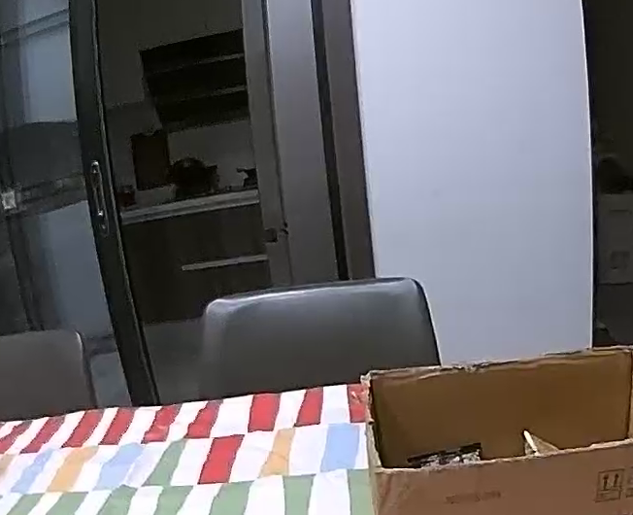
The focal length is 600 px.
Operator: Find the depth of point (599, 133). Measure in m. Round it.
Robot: 3.61 metres
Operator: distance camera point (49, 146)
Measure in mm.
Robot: 1691 millimetres
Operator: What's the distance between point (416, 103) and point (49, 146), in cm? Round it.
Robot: 108 centimetres
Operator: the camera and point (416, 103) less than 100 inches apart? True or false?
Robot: True
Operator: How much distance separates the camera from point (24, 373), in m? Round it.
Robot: 0.92 metres
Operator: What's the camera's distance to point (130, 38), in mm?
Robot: 3539 millimetres
